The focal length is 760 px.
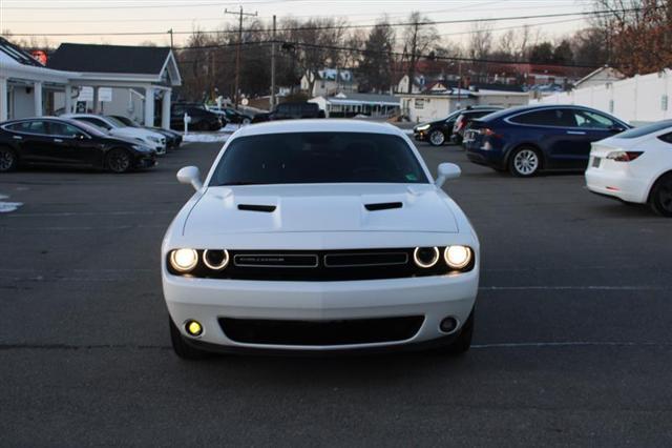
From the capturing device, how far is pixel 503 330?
5703 mm

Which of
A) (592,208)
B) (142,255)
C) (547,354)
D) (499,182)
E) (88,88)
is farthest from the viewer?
(88,88)

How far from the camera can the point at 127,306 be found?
21.2 ft

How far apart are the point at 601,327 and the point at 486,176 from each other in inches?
503

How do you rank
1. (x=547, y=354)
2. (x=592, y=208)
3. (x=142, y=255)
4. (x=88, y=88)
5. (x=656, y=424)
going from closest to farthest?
(x=656, y=424) < (x=547, y=354) < (x=142, y=255) < (x=592, y=208) < (x=88, y=88)

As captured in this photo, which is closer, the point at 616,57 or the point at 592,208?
the point at 592,208

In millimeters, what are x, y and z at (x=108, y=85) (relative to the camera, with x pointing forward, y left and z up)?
(36875, 11022, 6695)

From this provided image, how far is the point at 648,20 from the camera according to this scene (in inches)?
1383

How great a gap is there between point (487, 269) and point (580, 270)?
93cm

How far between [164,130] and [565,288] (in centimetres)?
2648

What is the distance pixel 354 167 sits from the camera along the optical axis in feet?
19.4

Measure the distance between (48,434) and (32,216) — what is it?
879cm

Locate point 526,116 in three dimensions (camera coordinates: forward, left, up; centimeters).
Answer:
(1727, -433, 244)

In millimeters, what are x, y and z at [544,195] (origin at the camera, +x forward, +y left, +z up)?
(14227, -3899, 540)

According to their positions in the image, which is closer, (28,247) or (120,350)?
(120,350)

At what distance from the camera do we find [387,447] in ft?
12.4

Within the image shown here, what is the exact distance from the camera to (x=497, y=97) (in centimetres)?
7919

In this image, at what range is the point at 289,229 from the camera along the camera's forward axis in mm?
4379

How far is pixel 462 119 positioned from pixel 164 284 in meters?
26.1

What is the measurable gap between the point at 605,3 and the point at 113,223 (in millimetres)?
42896

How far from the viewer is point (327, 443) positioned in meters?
3.83

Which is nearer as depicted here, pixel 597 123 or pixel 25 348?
pixel 25 348

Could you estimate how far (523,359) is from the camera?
5.08 metres
